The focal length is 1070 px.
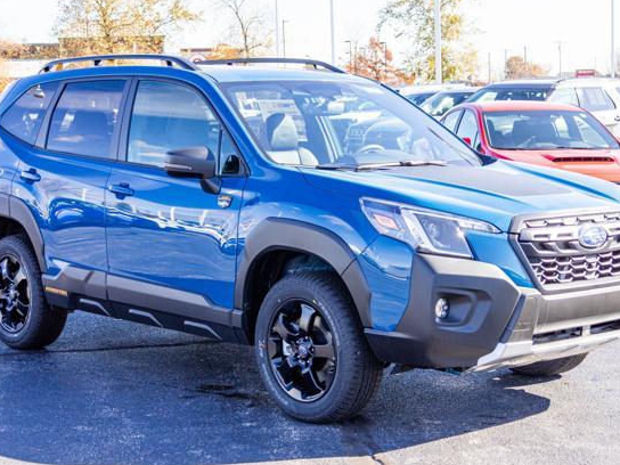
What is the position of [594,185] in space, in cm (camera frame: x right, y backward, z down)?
(149, -560, -25)

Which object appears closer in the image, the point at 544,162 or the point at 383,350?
the point at 383,350

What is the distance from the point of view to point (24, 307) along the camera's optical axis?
701 centimetres

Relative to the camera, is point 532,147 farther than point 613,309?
Yes

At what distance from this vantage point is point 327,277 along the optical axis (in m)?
5.17

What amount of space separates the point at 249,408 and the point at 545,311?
5.60 feet

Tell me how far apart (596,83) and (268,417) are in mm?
14548

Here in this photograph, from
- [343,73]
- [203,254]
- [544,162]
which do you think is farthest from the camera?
[544,162]

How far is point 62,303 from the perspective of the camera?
6.58 m

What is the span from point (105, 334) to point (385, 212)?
3.34 metres

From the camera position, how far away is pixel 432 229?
478 centimetres

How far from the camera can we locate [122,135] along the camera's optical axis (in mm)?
6218

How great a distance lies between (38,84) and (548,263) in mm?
3837

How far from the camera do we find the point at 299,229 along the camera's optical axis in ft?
16.8

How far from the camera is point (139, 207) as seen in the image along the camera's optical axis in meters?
5.90

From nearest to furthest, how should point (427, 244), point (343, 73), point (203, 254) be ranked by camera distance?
point (427, 244) < point (203, 254) < point (343, 73)

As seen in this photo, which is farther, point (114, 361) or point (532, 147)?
point (532, 147)

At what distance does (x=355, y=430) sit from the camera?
17.1 ft

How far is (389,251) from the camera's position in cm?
480

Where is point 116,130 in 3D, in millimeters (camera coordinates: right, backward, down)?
(-1134, -6269, -599)

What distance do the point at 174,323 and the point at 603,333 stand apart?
7.46 ft

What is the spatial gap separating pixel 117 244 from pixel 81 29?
4737cm

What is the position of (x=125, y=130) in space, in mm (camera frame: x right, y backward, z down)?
(-1070, -6210, -593)
